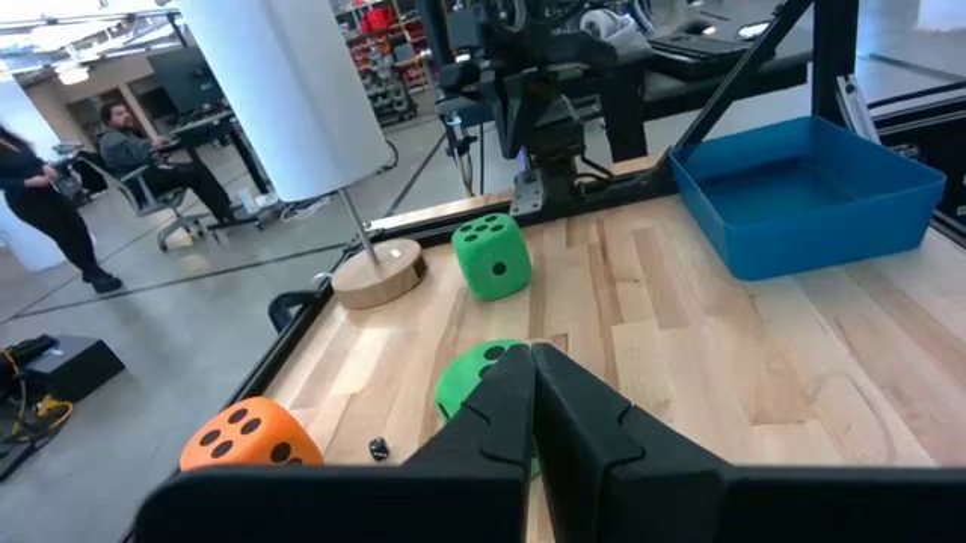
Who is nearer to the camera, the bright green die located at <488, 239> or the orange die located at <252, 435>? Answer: The orange die
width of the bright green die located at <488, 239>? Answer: 7.8 cm
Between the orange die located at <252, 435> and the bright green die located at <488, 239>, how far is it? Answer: 31.0 cm
